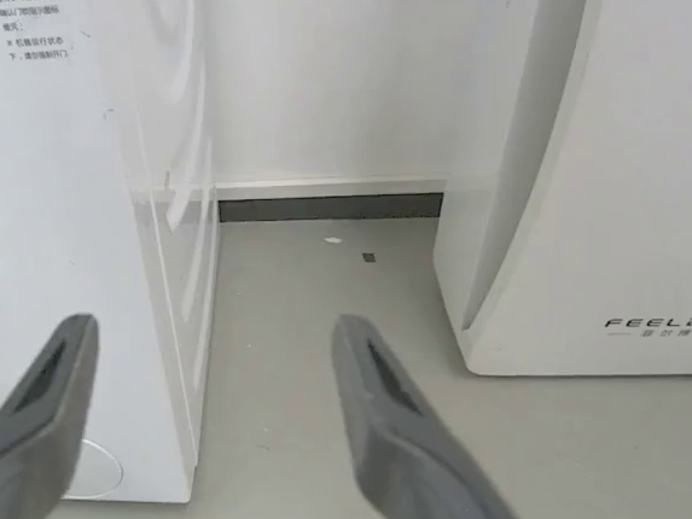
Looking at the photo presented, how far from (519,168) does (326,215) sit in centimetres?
44.1

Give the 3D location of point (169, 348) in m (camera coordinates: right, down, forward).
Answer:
(-0.131, 0.067, 0.432)

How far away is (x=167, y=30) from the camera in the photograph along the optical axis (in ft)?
1.57

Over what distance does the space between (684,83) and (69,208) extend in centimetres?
44.3

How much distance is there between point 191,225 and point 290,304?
0.864 ft

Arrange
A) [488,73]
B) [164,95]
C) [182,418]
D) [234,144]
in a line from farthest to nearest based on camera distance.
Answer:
[234,144] > [488,73] > [182,418] > [164,95]

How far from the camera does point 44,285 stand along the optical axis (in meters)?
0.36

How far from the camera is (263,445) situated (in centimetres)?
63.2

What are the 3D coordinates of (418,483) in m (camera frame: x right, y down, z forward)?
(0.009, 0.030, 0.082)

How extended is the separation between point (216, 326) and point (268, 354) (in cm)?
8.8

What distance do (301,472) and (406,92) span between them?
530 millimetres

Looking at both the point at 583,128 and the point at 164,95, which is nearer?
the point at 164,95

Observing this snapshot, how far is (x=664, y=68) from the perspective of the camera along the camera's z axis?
48.9cm

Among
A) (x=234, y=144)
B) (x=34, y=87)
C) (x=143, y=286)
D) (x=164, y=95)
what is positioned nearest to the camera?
(x=34, y=87)

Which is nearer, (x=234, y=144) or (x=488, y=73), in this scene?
(x=488, y=73)

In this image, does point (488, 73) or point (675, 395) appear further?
point (675, 395)

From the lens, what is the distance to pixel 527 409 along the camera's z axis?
2.309 ft

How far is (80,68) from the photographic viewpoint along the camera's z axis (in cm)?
28.0

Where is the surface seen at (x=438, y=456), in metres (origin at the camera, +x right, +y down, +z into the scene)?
(0.012, 0.027, 0.085)

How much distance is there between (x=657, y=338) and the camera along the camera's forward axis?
2.263 ft

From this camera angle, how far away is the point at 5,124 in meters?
0.29

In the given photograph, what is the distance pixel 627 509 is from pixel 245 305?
0.48m

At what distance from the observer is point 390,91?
2.832 feet
